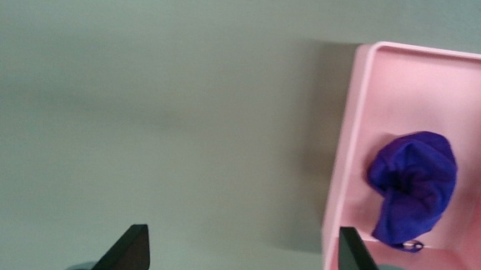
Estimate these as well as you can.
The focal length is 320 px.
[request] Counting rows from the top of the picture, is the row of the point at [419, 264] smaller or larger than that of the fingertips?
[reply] larger
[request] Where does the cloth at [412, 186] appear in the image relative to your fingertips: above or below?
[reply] above
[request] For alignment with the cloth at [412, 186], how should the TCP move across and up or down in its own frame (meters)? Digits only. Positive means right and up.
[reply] [0.207, -0.066]
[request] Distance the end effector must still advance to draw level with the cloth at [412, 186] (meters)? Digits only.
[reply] 0.263
